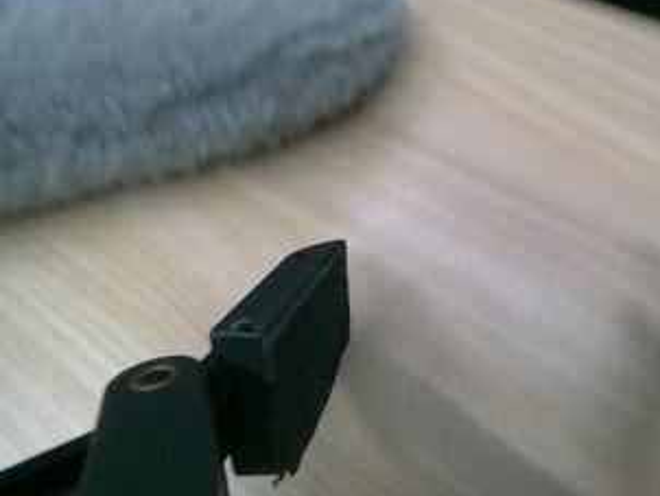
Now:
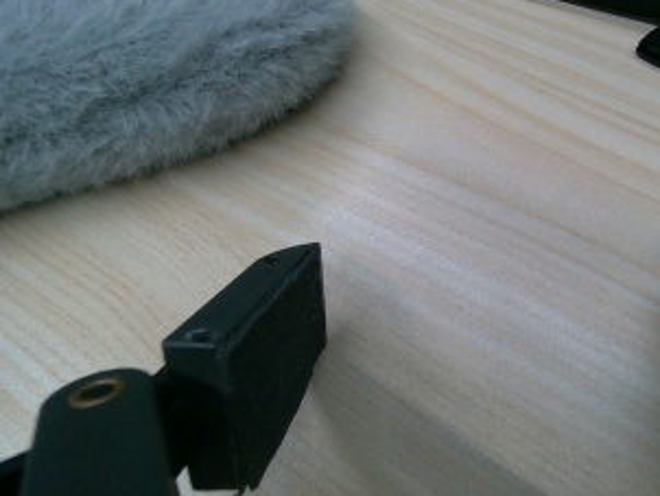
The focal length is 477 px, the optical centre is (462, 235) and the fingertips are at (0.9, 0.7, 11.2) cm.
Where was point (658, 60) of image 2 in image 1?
out of view
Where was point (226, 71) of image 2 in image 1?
[289, 71]
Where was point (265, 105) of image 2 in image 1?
[322, 105]
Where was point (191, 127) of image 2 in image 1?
[251, 125]
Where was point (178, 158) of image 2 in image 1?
[234, 154]
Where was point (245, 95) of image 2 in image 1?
[305, 95]
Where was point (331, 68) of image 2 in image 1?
[383, 69]
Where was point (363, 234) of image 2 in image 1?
[404, 232]
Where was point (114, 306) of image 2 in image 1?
[173, 298]
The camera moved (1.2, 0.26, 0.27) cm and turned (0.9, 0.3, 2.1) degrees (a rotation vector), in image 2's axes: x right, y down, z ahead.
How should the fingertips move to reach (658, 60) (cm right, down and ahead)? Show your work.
In image 1: out of view, so can't triangulate
Depth by eye ≈ 14.5 cm
Right of the camera = (x − centre x) × depth ÷ focal length = (658 − 462) × 14.5 ÷ 477 = 6.0 cm
Down from the camera = (y − centre y) × depth ÷ focal length = (60 − 235) × 14.5 ÷ 477 = -5.3 cm
From the fingertips = (right, down, depth) − fingertips = (6.0, -5.3, 14.5) − (0.9, 0.7, 11.2) = (5.1, -6.0, 3.3) cm
Between the fingers? no
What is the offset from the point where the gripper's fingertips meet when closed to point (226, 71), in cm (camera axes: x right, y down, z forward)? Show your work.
In image 1: (289, 71)
Lens distortion: small
Without the rotation = (289, 71) rotated by (-0.9, -0.3, -2.1) degrees = (281, 85)
Shift in x = 281 − 226 = 55 px
Pixels from centre = 281 − 462 = -181 px
Depth = (focal length × move right − pixels from centre × move ahead) ÷ shift = (477 × 1.2 − (-181) × 0.27) ÷ 55 = (572.4 − (-48.87)) ÷ 55 = 621.27 ÷ 55 = 11.3 cm
Right of the camera = (x − centre x) × depth ÷ focal length = (226 − 462) × 11.3 ÷ 477 = -5.6 cm
Down from the camera = (y − centre y) × depth ÷ focal length = (71 − 235) × 11.3 ÷ 477 = -3.9 cm
From the fingertips = (right, down, depth) − fingertips = (-5.6, -3.9, 11.3) − (0.9, 0.7, 11.2) = (-6.5, -4.6, 0.1) cm
Between the fingers? no
